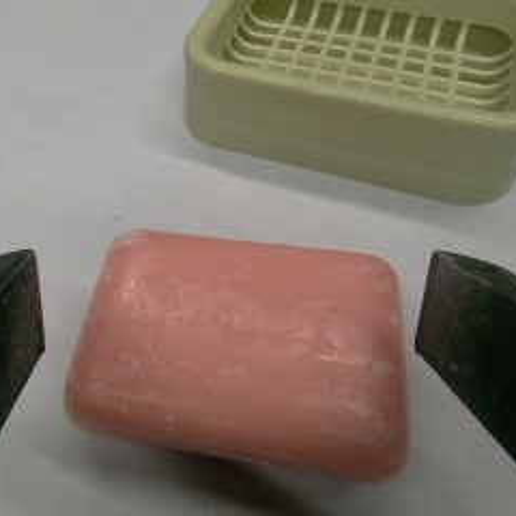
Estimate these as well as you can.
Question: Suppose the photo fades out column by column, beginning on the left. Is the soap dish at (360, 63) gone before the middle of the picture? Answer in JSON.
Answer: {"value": "no"}

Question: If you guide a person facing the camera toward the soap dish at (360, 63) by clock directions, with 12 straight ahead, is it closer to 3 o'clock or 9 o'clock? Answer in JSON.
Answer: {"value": "9 o'clock"}

